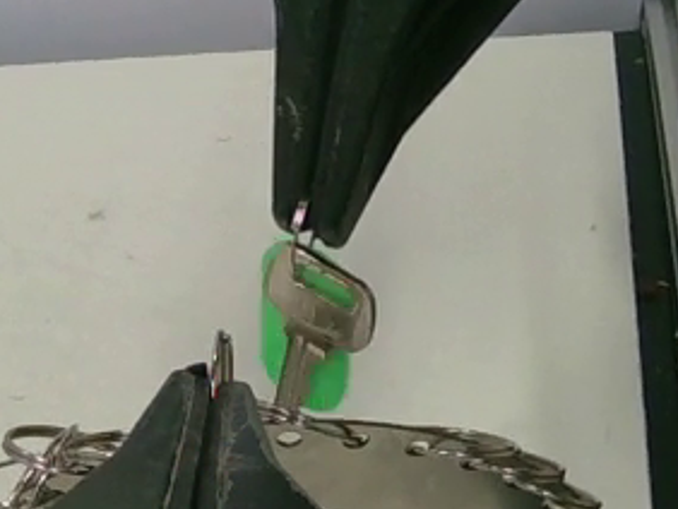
From where this photo was taken, how far away is the point at (395,267)?
1. 875 mm
2. 313 mm
3. 524 mm
4. 188 mm
Answer: 3.
From where this photo was taken, how far away is the point at (227,171)?
1. 605 mm
2. 916 mm
Answer: 1.
From where this photo was taken, how far away is the point at (647,248)?
1. 770 mm
2. 1719 mm
3. 1150 mm
4. 515 mm
Answer: 4.
From where this photo was taken, how far away is the green tag at (328,380)?
1. 69 mm
2. 116 mm
3. 194 mm
4. 42 mm
Answer: 3.
From where this photo was taken, how far away is the point at (90,183)?
1. 304 mm
2. 433 mm
3. 877 mm
4. 616 mm
Answer: 4.
